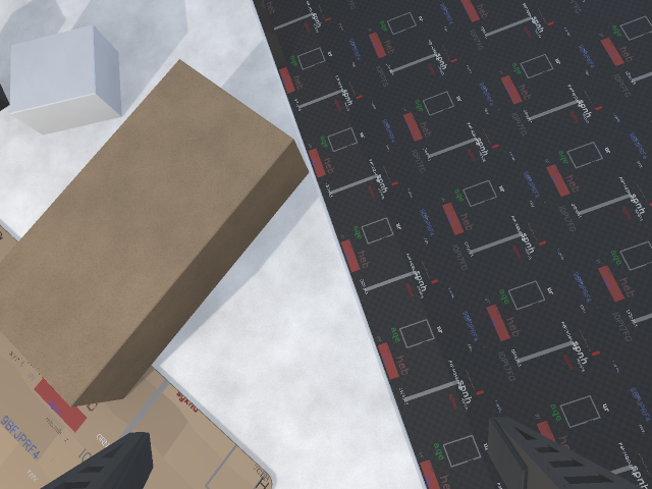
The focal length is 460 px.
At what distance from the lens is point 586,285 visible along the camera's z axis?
112.3cm

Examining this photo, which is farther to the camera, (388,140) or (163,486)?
(388,140)

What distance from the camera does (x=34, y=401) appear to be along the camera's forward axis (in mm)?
394

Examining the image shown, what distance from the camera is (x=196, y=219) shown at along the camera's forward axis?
1.114 feet

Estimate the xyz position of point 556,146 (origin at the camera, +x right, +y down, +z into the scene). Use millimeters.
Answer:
(603, -257, 1212)

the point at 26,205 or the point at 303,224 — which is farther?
the point at 26,205

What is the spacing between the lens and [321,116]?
1329 mm

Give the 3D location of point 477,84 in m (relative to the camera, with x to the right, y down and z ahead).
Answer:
(0.419, -0.444, 1.285)

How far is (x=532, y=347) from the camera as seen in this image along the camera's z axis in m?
1.107

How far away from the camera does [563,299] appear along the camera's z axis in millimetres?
1123

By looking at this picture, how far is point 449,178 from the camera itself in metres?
1.233

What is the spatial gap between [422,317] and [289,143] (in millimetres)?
897

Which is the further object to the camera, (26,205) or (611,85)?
(611,85)

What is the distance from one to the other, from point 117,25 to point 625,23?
1.348 metres

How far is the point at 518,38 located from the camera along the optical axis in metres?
1.299

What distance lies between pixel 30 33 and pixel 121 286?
0.343 metres

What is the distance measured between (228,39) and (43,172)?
0.728 feet

